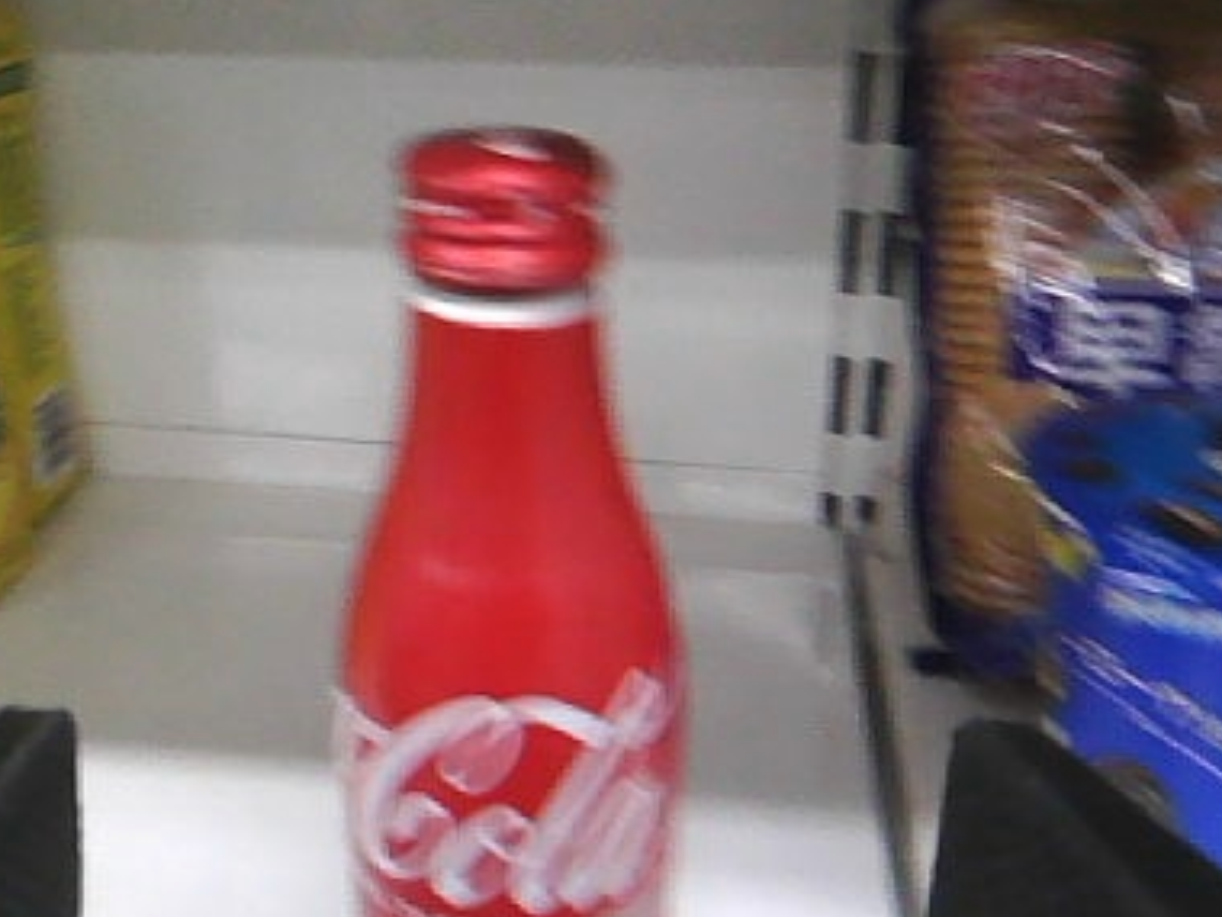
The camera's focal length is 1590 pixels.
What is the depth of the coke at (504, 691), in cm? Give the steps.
Real size ≈ 5.0 cm
Edge pixels: (342, 691), (683, 691)
Apparent size = 683 - 342 = 341 px
Depth = focal length · real size / apparent size = 1590 · 5.0 / 341 = 23.3 cm
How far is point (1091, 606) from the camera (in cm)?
29.8
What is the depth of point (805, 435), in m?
0.542
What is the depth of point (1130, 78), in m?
0.414
